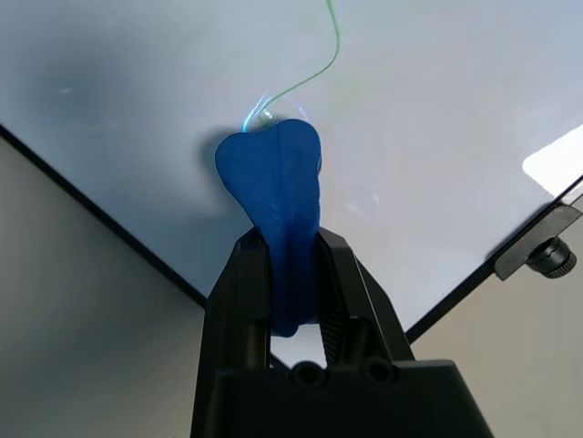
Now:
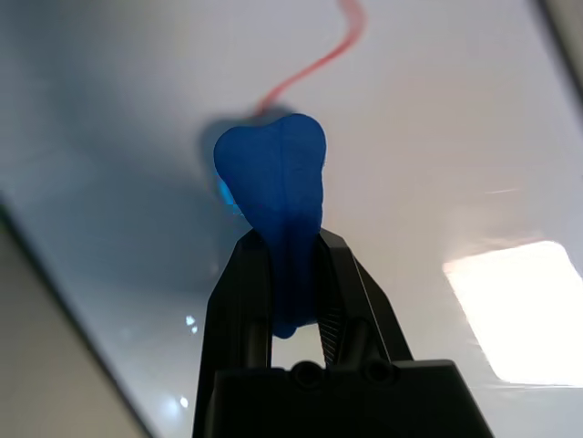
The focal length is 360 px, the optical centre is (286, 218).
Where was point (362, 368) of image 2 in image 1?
on the gripper
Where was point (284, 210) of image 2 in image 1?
moved
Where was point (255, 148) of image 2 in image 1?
moved
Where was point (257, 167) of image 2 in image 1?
moved
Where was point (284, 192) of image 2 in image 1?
moved
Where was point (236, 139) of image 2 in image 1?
moved
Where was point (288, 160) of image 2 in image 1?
moved
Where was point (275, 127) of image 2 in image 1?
moved
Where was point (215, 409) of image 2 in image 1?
on the gripper
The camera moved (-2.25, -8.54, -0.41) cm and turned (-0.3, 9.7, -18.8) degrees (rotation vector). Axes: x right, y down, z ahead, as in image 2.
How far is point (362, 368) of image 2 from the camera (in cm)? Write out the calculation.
In image 1: it moves with the camera, so can't triangulate
Depth ≈ 6.9 cm
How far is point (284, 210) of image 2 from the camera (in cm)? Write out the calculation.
In image 1: it moved, so can't triangulate
Depth ≈ 12.5 cm
